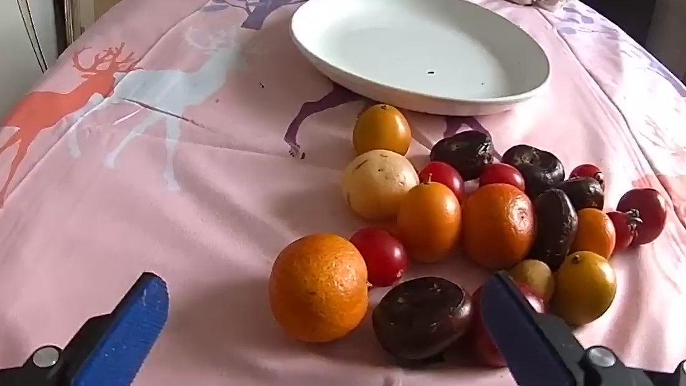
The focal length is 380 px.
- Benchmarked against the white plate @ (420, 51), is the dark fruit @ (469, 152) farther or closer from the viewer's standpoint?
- Closer.
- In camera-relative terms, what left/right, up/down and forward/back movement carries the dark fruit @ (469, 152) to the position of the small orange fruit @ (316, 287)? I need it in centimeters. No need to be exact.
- Left: 9 cm, down: 6 cm and back: 9 cm.
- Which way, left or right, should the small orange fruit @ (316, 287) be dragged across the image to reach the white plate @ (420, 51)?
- Right.
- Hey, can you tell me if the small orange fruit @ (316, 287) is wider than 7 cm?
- No.
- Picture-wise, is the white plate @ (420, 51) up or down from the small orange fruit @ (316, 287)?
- Up.
